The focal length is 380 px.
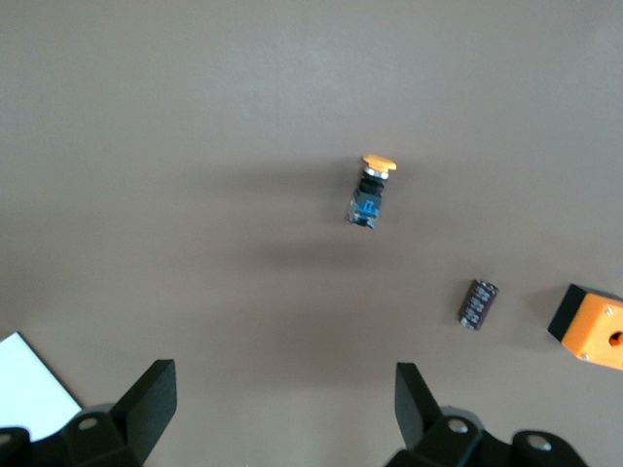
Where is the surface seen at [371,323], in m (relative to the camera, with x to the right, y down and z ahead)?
(0.079, 0.122, 0.520)

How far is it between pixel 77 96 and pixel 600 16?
1.946ft

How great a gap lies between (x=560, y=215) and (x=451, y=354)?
0.236 m

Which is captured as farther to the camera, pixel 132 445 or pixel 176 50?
pixel 176 50

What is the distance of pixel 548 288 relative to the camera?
0.505 metres

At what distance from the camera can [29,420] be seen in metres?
0.483

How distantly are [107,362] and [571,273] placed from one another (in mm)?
657

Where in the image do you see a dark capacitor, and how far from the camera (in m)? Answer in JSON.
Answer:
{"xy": [479, 303], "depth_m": 0.486}

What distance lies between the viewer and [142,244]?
486 millimetres

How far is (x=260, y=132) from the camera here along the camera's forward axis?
44.6 centimetres

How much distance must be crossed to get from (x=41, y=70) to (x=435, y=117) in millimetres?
456

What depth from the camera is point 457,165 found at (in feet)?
1.500

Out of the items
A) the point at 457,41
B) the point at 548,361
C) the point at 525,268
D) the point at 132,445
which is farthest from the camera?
the point at 548,361

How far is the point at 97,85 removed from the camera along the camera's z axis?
430 mm

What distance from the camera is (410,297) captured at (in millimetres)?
509

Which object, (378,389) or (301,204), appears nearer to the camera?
(301,204)

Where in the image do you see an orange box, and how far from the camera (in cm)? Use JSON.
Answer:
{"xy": [590, 326], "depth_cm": 45.7}

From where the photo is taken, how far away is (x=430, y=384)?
55.1 centimetres

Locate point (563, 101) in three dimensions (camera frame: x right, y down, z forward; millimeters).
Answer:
(291, -156, 435)
